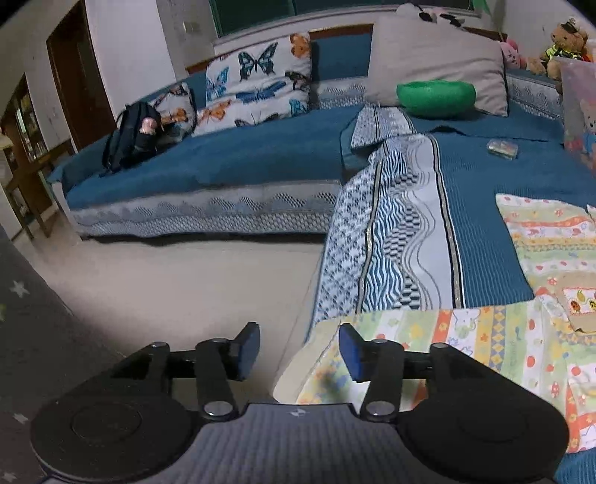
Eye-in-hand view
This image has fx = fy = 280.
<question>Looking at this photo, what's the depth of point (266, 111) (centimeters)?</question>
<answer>111.7 cm</answer>
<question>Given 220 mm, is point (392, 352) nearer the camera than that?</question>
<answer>yep</answer>
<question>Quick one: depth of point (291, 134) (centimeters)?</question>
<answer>81.6 cm</answer>
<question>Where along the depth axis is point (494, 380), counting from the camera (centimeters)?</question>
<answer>6.2 cm</answer>
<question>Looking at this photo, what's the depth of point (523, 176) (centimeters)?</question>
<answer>33.1 cm</answer>
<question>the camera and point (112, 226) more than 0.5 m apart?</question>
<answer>yep</answer>
